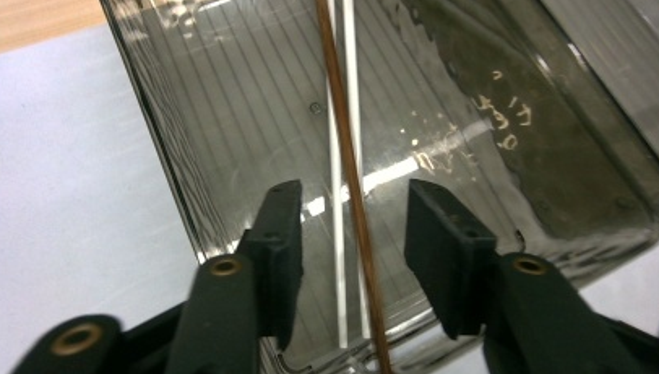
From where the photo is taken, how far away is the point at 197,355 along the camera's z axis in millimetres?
49

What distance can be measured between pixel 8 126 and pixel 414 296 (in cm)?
24.8

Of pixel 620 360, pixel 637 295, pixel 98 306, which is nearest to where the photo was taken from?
pixel 620 360

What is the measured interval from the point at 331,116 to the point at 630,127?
5.42 inches

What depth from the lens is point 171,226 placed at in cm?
19.0

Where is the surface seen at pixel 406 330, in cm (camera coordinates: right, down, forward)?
(4.0, 7.4, 18.3)

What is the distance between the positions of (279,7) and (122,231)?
169 mm

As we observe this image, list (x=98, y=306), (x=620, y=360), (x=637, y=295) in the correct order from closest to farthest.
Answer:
(x=620, y=360) → (x=98, y=306) → (x=637, y=295)

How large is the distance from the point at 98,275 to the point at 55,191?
5.4 centimetres

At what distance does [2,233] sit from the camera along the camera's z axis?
18.3 centimetres

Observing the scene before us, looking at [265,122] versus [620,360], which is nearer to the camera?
[620,360]

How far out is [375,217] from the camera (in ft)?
0.646

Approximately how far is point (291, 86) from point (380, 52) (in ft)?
0.205

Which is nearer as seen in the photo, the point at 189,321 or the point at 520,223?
the point at 189,321

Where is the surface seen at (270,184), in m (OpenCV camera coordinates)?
(-0.033, -0.001, 0.198)

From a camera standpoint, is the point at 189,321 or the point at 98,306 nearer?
the point at 189,321

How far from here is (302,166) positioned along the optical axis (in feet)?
0.663

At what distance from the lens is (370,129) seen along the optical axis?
0.212 metres

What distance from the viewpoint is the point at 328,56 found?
22.1cm

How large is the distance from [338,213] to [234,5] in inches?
6.08

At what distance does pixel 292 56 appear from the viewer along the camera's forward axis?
0.222 metres

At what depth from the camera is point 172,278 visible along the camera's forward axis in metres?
0.183

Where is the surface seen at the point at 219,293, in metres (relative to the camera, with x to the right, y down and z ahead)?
(-0.019, 0.019, 0.061)
